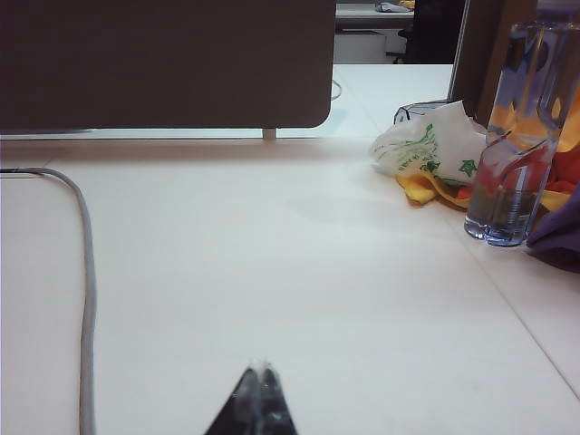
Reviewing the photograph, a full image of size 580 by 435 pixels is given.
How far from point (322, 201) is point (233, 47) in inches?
11.24

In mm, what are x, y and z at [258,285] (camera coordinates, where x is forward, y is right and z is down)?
(368, -33, 62)

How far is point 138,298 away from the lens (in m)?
0.350

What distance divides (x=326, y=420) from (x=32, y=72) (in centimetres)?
64.8

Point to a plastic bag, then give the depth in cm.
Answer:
(435, 146), 50.1 cm

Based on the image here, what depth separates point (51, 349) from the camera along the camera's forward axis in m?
0.301

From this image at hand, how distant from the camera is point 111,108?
2.148 feet

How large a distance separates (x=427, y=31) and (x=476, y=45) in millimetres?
1696

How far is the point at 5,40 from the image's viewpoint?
59.3 cm

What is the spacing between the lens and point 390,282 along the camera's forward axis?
0.376m

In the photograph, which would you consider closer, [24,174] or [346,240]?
[346,240]

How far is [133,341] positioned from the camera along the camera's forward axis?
309 millimetres

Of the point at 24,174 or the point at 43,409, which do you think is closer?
the point at 43,409

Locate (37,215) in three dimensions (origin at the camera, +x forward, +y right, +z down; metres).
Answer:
(0.470, -0.292, -0.001)

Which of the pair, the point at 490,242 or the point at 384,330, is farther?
the point at 490,242

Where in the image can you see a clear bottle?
(513, 127)

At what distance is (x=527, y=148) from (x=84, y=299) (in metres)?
0.412

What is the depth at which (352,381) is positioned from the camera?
280mm

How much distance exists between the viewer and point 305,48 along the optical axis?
626mm
